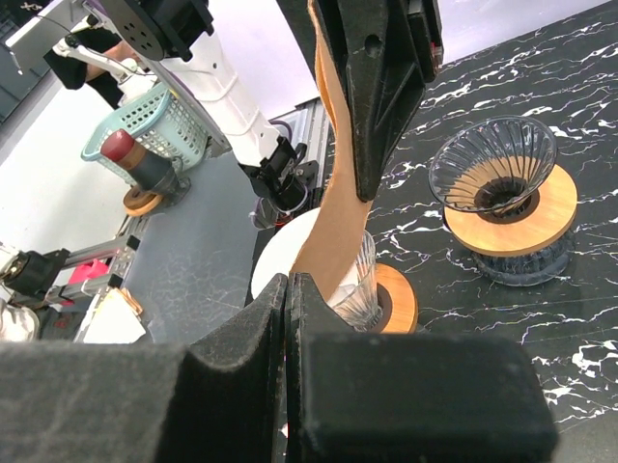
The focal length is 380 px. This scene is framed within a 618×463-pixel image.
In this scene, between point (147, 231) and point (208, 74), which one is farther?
point (147, 231)

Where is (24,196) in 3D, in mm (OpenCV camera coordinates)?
(-1552, -211, 2044)

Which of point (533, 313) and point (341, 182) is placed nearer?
point (341, 182)

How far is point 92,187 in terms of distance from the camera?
2.346 meters

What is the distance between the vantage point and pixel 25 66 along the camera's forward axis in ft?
2.816

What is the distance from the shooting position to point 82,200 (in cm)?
228.8

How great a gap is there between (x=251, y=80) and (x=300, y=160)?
25.8 cm

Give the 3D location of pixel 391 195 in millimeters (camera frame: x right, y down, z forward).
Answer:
(130, -63, 605)

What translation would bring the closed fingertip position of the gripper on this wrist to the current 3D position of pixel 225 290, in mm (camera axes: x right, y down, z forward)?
(-142, 82, 526)

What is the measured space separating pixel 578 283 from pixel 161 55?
0.518m

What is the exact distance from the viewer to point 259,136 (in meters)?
0.552

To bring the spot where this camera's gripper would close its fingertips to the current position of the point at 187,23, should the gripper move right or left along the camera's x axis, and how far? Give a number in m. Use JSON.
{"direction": "left", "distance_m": 0.129}

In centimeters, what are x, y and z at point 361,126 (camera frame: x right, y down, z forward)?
(2.7, -5.5, 19.4)

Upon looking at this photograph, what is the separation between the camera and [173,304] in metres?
0.730

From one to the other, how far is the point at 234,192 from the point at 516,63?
0.589 metres

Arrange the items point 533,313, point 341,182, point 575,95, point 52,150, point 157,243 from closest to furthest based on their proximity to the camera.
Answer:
1. point 341,182
2. point 533,313
3. point 575,95
4. point 157,243
5. point 52,150

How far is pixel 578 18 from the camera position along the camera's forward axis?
0.620m

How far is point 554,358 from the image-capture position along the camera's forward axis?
0.378 m

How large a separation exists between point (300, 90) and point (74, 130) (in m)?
2.049

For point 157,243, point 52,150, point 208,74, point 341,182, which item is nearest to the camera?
point 341,182

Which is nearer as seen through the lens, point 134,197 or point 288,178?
point 288,178

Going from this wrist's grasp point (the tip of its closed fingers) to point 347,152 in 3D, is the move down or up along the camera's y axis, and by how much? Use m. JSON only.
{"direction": "up", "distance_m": 0.059}

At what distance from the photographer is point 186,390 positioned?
1.22 inches

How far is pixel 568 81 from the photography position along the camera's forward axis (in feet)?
1.836

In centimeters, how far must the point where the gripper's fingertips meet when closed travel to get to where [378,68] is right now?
10.9

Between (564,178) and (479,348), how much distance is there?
0.407m

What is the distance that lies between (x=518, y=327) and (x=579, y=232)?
135mm
